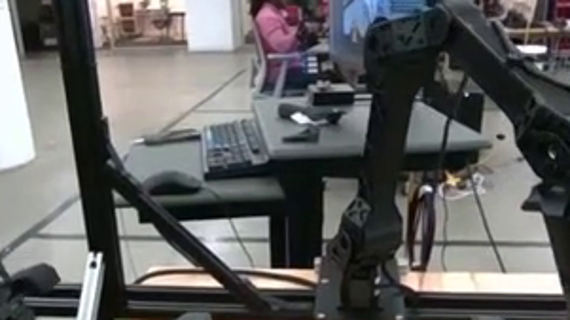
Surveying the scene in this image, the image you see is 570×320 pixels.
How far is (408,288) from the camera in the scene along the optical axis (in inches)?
34.75

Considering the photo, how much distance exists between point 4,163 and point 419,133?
363.7cm

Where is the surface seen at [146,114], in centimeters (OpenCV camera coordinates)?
(-93.4, -29.7, 423.7)

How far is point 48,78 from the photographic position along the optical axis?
231.64 inches

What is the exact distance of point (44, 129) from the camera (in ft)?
17.435

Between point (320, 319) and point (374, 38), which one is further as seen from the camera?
point (320, 319)

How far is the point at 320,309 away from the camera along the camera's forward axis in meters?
0.851

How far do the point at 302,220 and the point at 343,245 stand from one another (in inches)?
17.38

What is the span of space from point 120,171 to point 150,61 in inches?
196.53

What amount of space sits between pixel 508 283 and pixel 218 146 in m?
0.766

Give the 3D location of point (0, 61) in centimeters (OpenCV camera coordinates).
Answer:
(-183.3, -62.6, 406.9)

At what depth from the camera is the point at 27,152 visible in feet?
14.509

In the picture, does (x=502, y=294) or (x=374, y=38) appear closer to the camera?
(x=374, y=38)

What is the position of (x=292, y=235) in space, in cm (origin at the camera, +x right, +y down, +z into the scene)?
(1.6, 15.8, 127.1)

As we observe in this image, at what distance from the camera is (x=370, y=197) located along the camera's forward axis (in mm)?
783

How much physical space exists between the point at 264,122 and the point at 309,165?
282 millimetres

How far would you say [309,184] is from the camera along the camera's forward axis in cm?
124.3

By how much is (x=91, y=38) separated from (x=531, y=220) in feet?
10.331

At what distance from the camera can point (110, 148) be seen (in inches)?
32.93

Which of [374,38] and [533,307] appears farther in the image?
[533,307]

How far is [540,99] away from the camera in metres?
0.542
